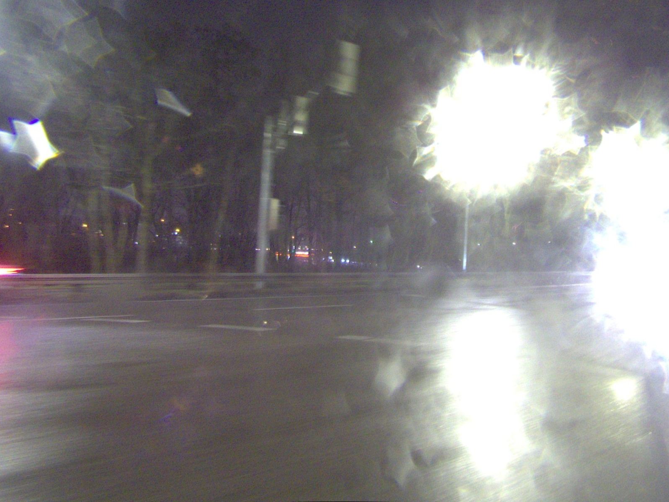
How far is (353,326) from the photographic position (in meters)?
8.08

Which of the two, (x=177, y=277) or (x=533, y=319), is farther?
(x=177, y=277)

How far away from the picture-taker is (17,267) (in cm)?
972

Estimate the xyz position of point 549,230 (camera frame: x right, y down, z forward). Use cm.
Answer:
(2045, -189, 3870)

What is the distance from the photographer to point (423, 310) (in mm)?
10552

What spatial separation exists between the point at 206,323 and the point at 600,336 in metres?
7.06

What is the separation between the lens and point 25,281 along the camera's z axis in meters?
9.74

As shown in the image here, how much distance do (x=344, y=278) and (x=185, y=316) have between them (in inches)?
455

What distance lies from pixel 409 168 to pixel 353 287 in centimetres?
587

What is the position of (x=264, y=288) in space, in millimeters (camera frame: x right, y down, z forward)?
(-2530, 1293, 14989)

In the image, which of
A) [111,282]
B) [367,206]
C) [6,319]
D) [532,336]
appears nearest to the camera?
[532,336]

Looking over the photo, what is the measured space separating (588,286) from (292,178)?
1616 cm

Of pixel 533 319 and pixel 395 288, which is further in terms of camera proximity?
pixel 395 288

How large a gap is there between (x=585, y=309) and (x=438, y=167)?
37.1 ft

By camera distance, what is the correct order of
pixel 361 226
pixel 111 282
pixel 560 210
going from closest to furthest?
pixel 111 282 → pixel 361 226 → pixel 560 210

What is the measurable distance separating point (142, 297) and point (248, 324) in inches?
262

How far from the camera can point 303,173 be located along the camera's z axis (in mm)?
19957

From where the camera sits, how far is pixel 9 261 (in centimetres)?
970

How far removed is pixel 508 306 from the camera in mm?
11853

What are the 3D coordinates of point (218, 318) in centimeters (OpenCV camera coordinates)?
(-249, 139, 893)

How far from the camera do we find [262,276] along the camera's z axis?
15534mm

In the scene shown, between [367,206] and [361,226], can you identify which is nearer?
[367,206]

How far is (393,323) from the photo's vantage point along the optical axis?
836 centimetres
